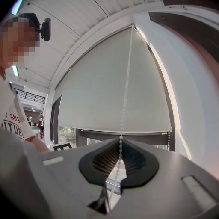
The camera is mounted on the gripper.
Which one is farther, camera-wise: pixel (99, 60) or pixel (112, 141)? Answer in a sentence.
I think pixel (99, 60).
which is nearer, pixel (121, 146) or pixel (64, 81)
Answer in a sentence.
The closer one is pixel (121, 146).
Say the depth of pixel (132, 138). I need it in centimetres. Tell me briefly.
Approximately 40.1cm.
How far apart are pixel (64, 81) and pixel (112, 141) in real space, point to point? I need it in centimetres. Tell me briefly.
Looks like 201.5cm.
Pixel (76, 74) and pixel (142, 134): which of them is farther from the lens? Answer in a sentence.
I'd go with pixel (76, 74).
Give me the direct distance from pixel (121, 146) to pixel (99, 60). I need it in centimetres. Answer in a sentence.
I'd say 87.2cm.
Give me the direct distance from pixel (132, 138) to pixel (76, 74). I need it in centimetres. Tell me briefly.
Roughly 125.9cm.
